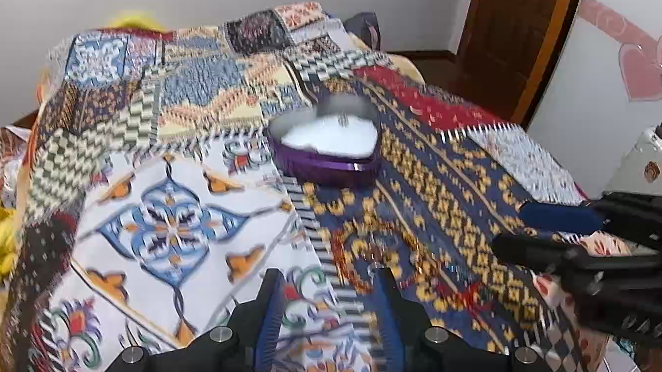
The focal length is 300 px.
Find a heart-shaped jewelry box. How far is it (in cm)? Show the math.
Position in the image: (330, 142)
Opposite edges: (268, 140), (380, 140)
Size in pixels = 380 - 268 = 112 px
True size ≈ 9.1 cm
Depth = focal length * true size / size in pixels = 300 * 9.1 / 112 = 24.4 cm
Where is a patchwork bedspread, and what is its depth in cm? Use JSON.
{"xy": [157, 207], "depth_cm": 20.6}
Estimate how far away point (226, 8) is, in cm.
115.3
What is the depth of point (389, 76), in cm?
39.1
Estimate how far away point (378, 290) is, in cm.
11.0
